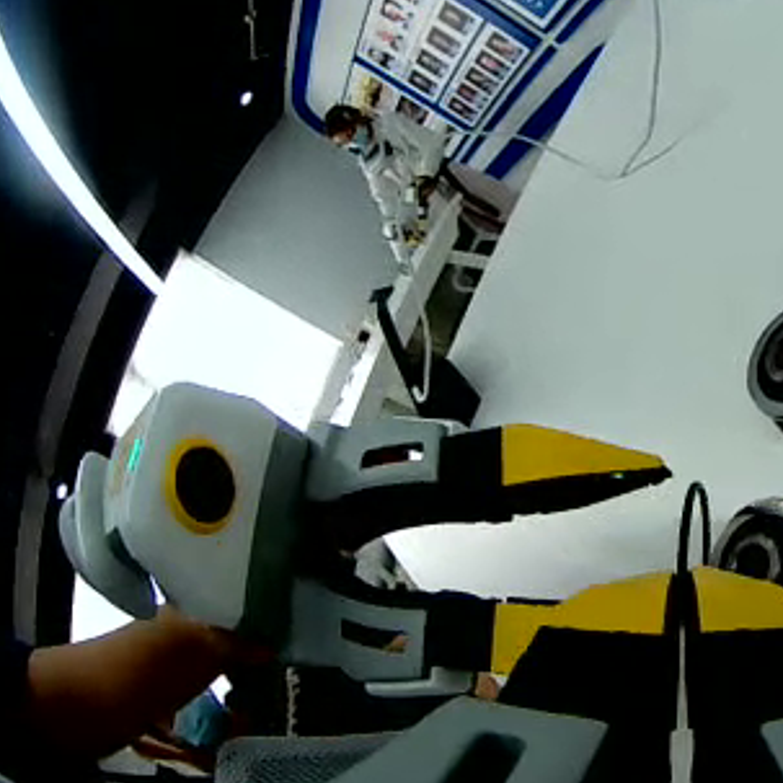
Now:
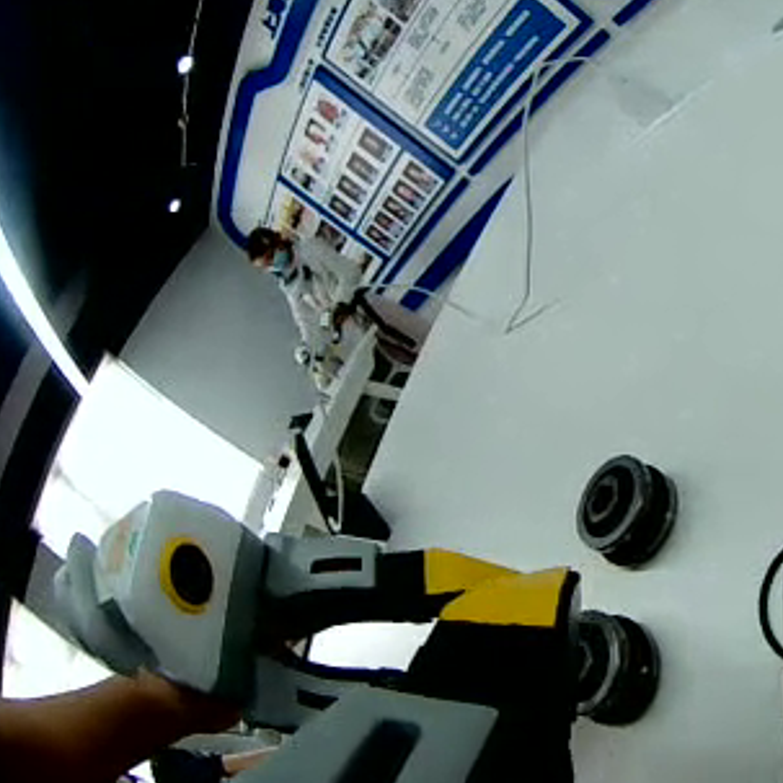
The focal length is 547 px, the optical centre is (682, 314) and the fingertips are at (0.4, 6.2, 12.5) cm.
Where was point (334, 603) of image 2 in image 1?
[390, 503]
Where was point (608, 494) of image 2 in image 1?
out of view
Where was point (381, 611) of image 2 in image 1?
[448, 509]
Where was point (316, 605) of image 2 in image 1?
[369, 508]
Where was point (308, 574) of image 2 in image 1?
[358, 471]
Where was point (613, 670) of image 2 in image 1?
out of view
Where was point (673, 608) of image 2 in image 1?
out of view
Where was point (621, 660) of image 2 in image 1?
out of view
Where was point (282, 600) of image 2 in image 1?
[328, 506]
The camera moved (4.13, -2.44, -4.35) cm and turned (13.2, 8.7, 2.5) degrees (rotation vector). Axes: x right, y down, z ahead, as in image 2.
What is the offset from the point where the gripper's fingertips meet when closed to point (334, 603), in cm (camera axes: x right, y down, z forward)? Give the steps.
Match in image 1: (390, 503)
Lens distortion: too large to triangulate
Depth ≈ 16.2 cm
Right of the camera ≈ -13.8 cm
Down from the camera ≈ 11.5 cm
From the fingertips = (right, down, depth) - fingertips = (-13.8, 11.5, 16.2) - (0.4, 6.2, 12.5) = (-14.2, 5.3, 3.7) cm
Would closing now pinch that exact spot? no
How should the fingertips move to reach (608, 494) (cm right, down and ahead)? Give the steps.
Match in image 1: out of view, so can't triangulate
Depth ≈ 21.6 cm
Right of the camera ≈ -3.1 cm
Down from the camera ≈ 7.5 cm
From the fingertips = (right, down, depth) - fingertips = (-3.1, 7.5, 21.6) - (0.4, 6.2, 12.5) = (-3.5, 1.3, 9.1) cm
Would closing now pinch that exact spot? no
